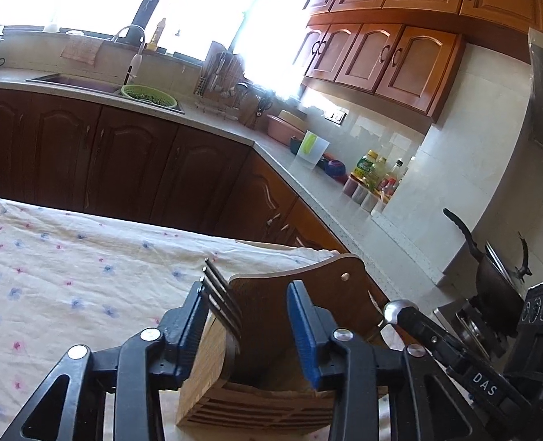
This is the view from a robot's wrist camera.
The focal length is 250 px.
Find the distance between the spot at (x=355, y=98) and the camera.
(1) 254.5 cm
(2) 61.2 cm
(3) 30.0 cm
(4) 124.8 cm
4
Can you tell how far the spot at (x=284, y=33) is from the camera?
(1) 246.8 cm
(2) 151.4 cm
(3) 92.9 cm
2
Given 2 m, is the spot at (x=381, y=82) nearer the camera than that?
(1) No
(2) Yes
2
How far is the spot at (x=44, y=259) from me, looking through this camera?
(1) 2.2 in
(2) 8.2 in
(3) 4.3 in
2
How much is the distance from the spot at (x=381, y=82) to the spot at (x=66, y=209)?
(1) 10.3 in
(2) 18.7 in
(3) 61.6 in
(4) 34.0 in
3
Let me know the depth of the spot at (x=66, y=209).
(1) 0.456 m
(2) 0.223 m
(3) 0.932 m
3
